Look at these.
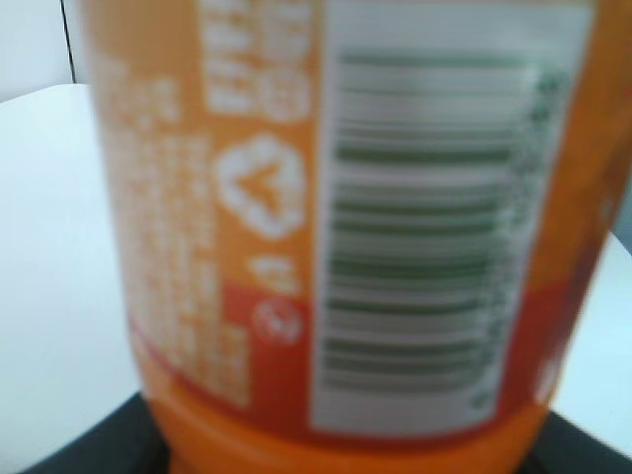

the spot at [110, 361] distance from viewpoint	208 millimetres.
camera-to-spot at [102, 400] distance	190 millimetres.
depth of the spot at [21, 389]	192 millimetres.
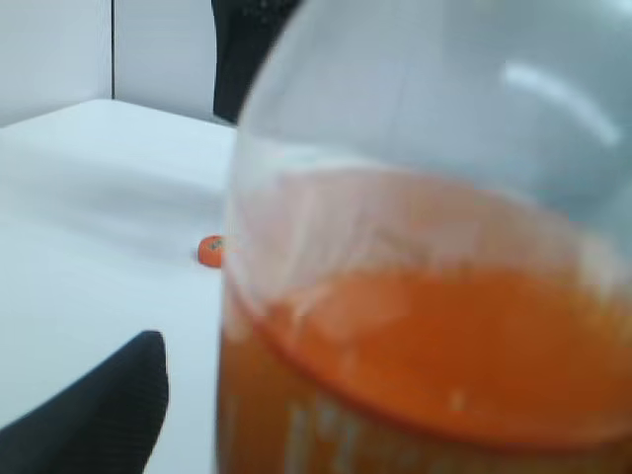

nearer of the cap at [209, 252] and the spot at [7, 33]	The cap at [209, 252].
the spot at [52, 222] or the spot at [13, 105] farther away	The spot at [13, 105].
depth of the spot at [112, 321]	297 millimetres.
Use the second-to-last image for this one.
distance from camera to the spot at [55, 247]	284 millimetres.
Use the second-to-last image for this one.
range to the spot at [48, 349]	213 millimetres.
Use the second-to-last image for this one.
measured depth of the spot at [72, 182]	363 millimetres.
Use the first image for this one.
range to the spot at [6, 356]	207 millimetres.
